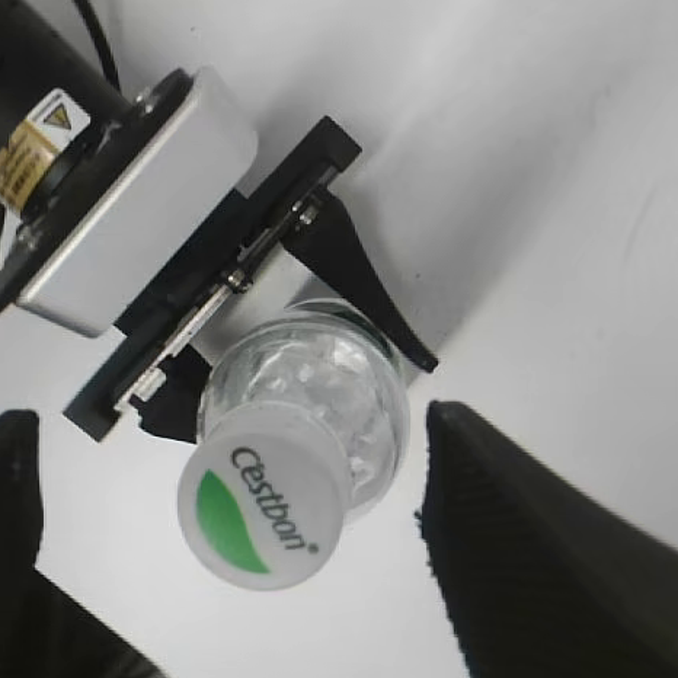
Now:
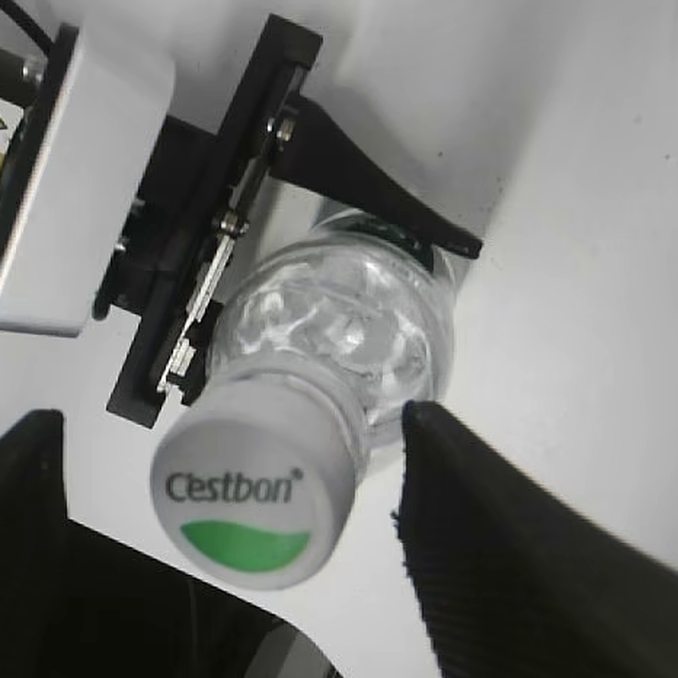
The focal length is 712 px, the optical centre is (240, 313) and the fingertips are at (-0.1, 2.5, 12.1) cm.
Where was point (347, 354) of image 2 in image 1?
[334, 416]
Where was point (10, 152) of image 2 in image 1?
[70, 153]
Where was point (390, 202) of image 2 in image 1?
[377, 303]
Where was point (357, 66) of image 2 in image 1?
[373, 179]
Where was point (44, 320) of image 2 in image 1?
[75, 315]
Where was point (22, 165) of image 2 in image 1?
[103, 176]
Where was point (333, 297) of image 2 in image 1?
[327, 367]
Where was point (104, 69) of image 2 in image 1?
[210, 123]
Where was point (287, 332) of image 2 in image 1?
[286, 387]
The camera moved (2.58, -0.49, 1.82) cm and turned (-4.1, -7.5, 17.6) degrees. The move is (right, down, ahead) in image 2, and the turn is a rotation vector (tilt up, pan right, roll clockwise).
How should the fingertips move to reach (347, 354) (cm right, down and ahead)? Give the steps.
In image 1: (334, 416)
Lens distortion: small
Corrected for the turn = (334, 416) rotated by (4.1, 7.5, -17.6) degrees = (449, 319)
Parallax in x = 449 - 347 = 102 px
Pixels from centre = 449 - 240 = 209 px
Depth = (focal length * move right - pixels from centre * move ahead) / parallax = (712 * 2.58 - 209 * 1.82) / 102 = (1836.96 - 380.38) / 102 = 1456.58 / 102 = 14.3 cm
Right of the camera = (x - centre x) * depth / focal length = (347 - 240) * 14.3 / 712 = 2.1 cm
Down from the camera = (y - centre y) * depth / focal length = (354 - 313) * 14.3 / 712 = 0.8 cm
Offset = (right, down, depth) - fingertips = (2.1, 0.8, 14.3) - (-0.1, 2.5, 12.1) = (2.2, -1.7, 2.2) cm
Between the fingers? no
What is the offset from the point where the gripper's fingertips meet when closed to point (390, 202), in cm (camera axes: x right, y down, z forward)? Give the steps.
In image 1: (377, 303)
Lens distortion: small
Corrected for the turn = (377, 303) rotated by (4.1, 7.5, -17.6) degrees = (458, 194)
Parallax in x = 458 - 390 = 68 px
Pixels from centre = 458 - 240 = 218 px
Depth = (focal length * move right - pixels from centre * move ahead) / parallax = (712 * 2.58 - 218 * 1.82) / 68 = (1836.96 - 396.76) / 68 = 1440.2 / 68 = 21.2 cm
Right of the camera = (x - centre x) * depth / focal length = (390 - 240) * 21.2 / 712 = 4.5 cm
Down from the camera = (y - centre y) * depth / focal length = (202 - 313) * 21.2 / 712 = -3.3 cm
Offset = (right, down, depth) - fingertips = (4.5, -3.3, 21.2) - (-0.1, 2.5, 12.1) = (4.6, -5.8, 9.1) cm
Between the fingers? no
